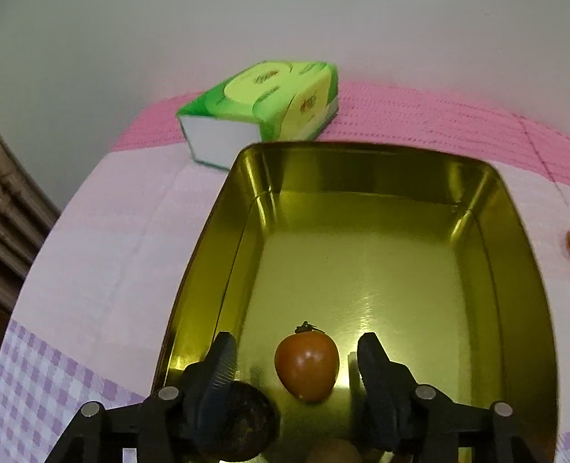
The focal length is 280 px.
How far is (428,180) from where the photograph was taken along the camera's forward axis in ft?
0.582

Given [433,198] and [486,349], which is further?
[433,198]

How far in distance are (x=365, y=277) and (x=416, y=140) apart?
17.1 centimetres

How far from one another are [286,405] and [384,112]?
30.5 centimetres

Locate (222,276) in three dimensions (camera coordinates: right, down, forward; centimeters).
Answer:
(-3.6, 2.6, 15.7)

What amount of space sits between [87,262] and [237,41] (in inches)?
13.04

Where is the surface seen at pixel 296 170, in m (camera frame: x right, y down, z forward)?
(0.008, -0.044, 0.196)

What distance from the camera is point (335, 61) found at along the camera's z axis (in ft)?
1.059

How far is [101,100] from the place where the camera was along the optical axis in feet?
1.374

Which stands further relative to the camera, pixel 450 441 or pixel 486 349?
pixel 486 349

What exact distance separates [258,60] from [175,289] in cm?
32.9

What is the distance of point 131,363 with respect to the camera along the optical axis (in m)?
0.146

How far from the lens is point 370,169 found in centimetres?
18.4

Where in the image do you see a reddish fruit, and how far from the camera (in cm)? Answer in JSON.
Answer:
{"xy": [306, 363], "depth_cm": 11.3}

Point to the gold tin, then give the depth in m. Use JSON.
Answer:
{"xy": [526, 285], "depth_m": 0.106}

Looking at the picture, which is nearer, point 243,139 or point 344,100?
point 243,139

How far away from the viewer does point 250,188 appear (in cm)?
19.6

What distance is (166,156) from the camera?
287 millimetres

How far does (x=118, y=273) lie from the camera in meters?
0.194
